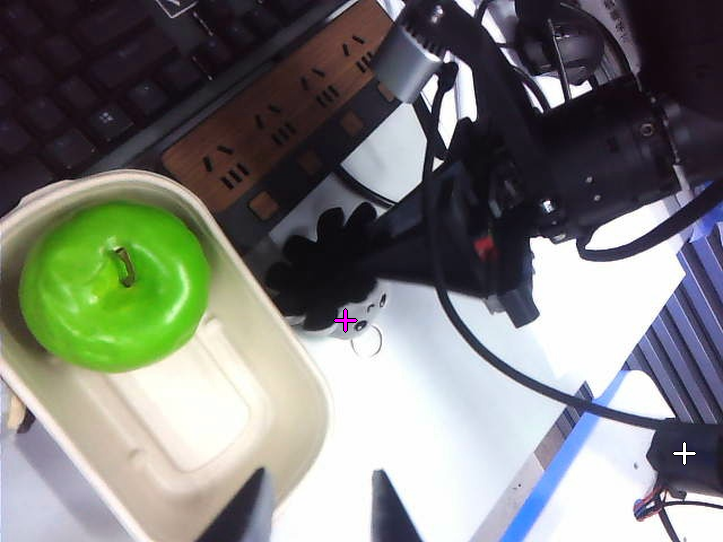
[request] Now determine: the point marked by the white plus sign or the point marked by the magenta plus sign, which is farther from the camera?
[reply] point marked by the white plus sign
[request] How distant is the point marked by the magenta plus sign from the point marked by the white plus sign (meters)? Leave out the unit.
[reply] 0.351
